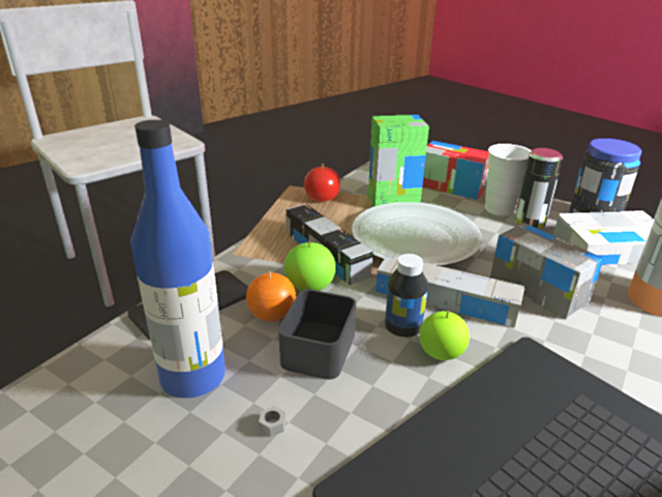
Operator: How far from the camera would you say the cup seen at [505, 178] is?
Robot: around 94.3 cm
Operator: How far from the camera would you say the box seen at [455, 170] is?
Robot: around 103.8 cm
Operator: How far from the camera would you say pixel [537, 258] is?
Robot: around 73.2 cm
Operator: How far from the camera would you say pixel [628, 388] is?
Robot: around 62.0 cm
